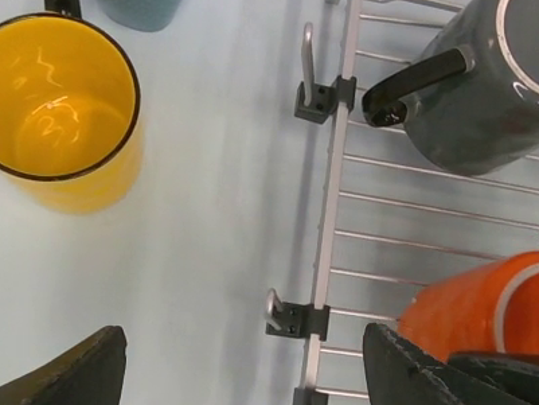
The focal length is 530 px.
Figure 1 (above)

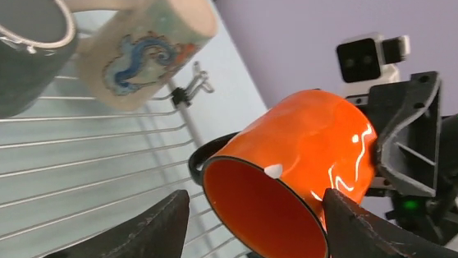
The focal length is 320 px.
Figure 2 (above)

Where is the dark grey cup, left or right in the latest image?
left
